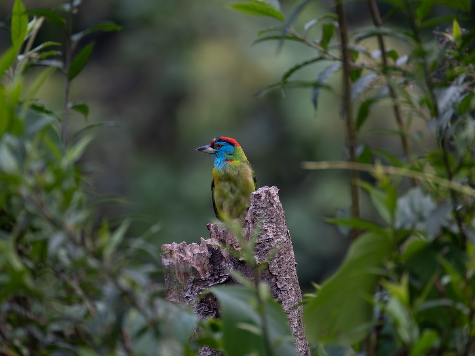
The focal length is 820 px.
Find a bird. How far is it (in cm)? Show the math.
Position in the image: (230, 178)
Edges: (223, 136), (235, 218)
Size in the image = √((235 − 223)² + (218 − 136)²) = 83 px
True size ≈ 13.5 cm
Distance = focal length × true size / size in the image = 820 × 13.5 / 83 = 133.4 cm
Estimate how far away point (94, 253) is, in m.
0.494
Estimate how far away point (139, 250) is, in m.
0.500
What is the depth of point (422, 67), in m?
0.525
